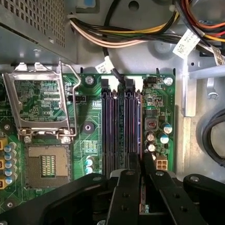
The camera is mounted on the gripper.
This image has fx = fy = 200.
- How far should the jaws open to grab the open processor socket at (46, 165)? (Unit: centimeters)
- 4.0 centimeters or so.
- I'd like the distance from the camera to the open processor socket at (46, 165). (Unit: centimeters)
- Roughly 19.0 centimeters from the viewpoint.
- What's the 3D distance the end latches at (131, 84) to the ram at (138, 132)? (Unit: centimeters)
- That's roughly 4.2 centimeters.
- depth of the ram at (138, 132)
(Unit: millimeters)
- Approximately 177 millimeters.
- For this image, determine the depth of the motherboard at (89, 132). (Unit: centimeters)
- I'd estimate 18.9 centimeters.
